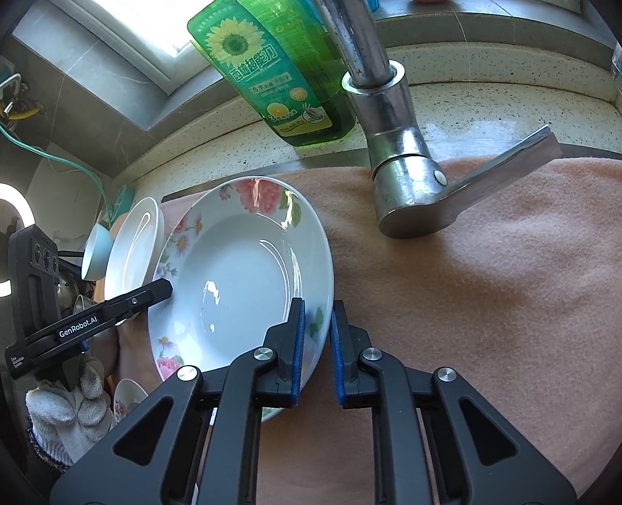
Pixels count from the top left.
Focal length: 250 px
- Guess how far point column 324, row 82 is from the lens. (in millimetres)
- around 169 mm
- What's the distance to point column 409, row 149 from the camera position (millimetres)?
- around 115 mm
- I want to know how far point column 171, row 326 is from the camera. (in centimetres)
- around 18 cm
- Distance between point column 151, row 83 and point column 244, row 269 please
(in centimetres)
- around 49 cm
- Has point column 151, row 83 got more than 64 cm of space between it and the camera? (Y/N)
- N
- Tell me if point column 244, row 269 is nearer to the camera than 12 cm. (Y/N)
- N
